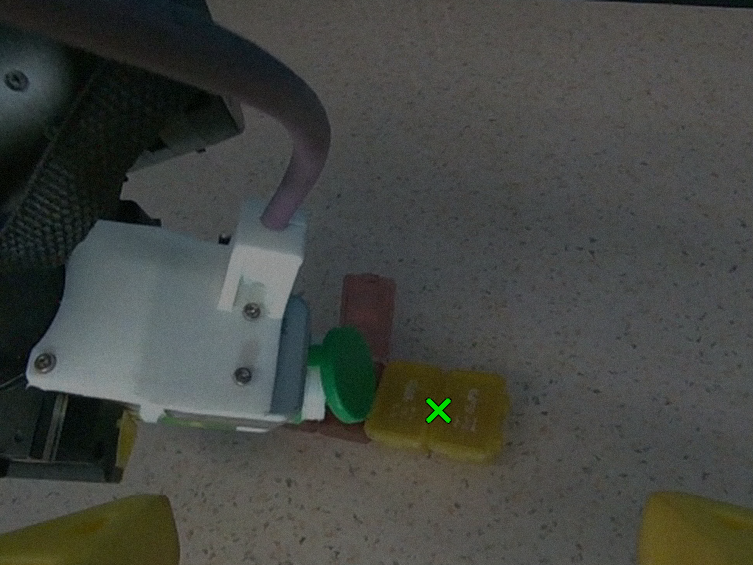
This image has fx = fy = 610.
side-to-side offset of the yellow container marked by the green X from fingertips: The sideways correction needed to align the end effector with the yellow container marked by the green X is 0.016 m right.
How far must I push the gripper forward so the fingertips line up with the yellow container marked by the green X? The fingertips would come level with the yellow container marked by the green X after a forward move of 0.151 m.
